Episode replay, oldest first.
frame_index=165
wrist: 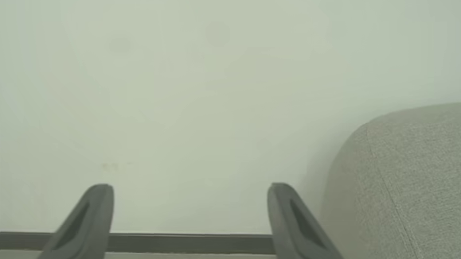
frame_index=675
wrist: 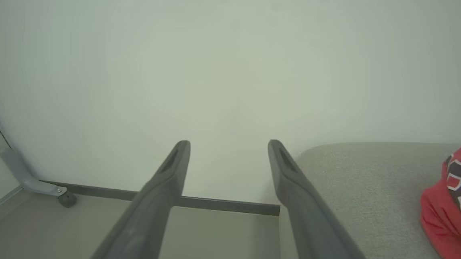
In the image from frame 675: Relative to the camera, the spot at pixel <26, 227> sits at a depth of 66.2 cm.
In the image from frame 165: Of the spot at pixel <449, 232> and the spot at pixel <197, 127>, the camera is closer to the spot at pixel <449, 232>.
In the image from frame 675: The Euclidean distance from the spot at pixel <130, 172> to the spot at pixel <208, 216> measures 30.3 cm.
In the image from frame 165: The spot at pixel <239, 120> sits 60.5 cm from the camera.
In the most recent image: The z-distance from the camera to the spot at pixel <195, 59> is 45.5 cm.
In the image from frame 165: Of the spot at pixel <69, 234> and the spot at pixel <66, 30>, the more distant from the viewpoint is the spot at pixel <66, 30>.
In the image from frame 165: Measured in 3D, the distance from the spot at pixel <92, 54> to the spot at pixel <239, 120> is 23.5 cm.
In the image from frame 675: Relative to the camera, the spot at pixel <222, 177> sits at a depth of 60.8 cm.
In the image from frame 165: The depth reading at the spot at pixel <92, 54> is 57.6 cm.
